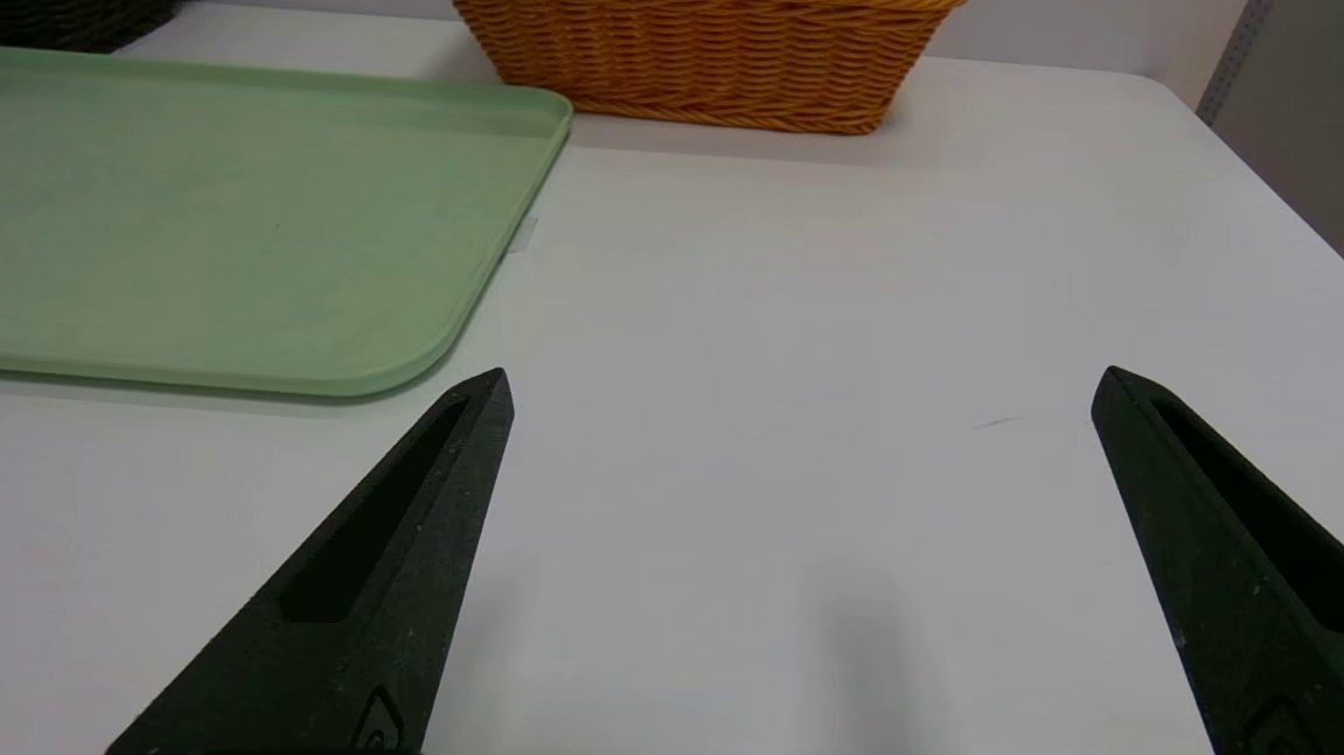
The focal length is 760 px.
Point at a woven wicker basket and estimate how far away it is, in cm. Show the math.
Pixel: (793, 65)
Endpoints: (496, 67), (910, 67)
Size in pixels = 910 - 496 = 414 px
True size ≈ 23.3 cm
Depth = focal length · true size / size in pixels = 760 · 23.3 / 414 = 42.8 cm
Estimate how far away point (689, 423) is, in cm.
25.6
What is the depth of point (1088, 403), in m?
0.276
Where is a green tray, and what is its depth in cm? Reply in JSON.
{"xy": [248, 219], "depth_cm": 33.3}
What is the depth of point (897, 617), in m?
0.203
